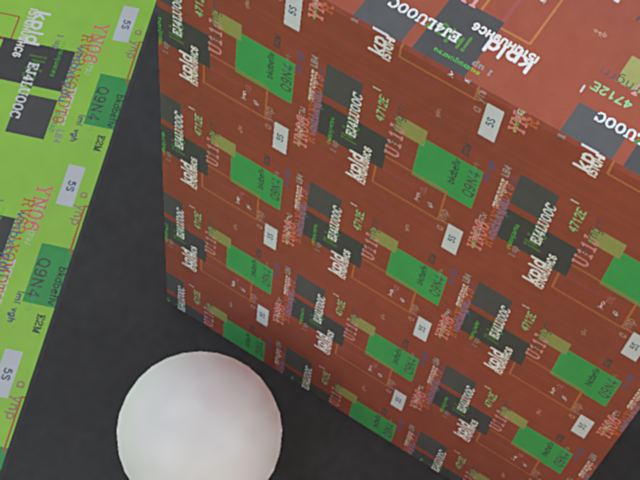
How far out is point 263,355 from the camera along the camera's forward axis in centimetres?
52.0

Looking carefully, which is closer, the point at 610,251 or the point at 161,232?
the point at 610,251

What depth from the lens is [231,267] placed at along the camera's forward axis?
477 millimetres

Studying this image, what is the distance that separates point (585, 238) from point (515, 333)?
0.062 m

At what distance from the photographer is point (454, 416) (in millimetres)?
465

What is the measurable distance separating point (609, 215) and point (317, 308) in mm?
151

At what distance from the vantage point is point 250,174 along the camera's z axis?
42.0 cm

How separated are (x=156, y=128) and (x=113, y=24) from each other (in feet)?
2.825

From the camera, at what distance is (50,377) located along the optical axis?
1.689ft

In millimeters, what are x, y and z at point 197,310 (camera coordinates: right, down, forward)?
(-46, 27, 523)

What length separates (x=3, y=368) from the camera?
1.211 m

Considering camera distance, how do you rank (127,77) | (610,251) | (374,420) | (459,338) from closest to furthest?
(610,251), (459,338), (374,420), (127,77)

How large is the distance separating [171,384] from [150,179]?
126mm

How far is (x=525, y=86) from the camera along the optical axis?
32.6cm

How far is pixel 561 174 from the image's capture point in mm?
332

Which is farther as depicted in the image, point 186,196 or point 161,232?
point 161,232

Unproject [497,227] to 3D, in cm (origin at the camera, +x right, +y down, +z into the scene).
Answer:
(4.7, -0.3, 36.4)

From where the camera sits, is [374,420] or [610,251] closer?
[610,251]

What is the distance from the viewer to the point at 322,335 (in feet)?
1.563

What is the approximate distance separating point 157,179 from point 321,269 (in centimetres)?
14.2

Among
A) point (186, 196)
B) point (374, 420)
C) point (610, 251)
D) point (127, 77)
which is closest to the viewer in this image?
point (610, 251)

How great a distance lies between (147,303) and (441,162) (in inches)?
8.14

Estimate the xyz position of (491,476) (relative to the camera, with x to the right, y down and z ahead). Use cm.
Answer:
(6.0, 8.3, 48.4)
